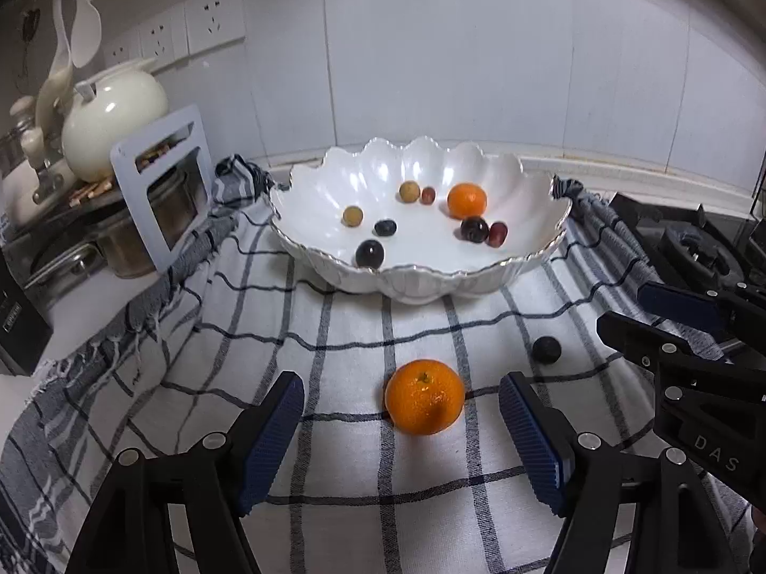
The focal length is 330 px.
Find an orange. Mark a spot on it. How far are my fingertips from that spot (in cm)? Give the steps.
Where the fingertips would meet: at (400, 375), depth ≈ 13.1 cm
Orange: at (424, 395), depth ≈ 17.6 cm
Forward = object depth - fingertip depth = 17.6 - 13.1 = 4.5 cm
Right of the fingertips ≈ 1.3 cm
Down from the fingertips ≈ 2.4 cm
Total distance = √(forward² + right² + down²) = √(4.5² + 1.3² + 2.4²) = 5.3 cm
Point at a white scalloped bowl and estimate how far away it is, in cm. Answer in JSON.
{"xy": [373, 175], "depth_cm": 39.7}
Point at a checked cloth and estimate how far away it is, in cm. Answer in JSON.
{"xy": [376, 523], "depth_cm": 14.8}
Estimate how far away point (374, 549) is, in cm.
13.6
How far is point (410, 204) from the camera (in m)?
0.391
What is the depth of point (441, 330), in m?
0.256
